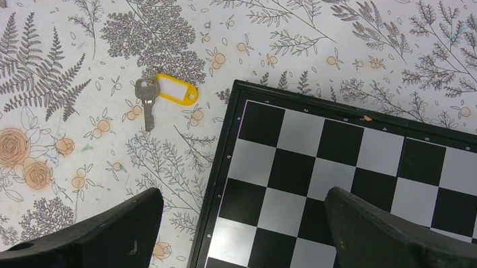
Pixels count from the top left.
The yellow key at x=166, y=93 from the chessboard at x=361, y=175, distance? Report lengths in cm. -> Best guess: 19.6 cm.
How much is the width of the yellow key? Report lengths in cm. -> I'd estimate 2.1 cm.
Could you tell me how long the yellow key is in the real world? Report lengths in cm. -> around 4.1 cm
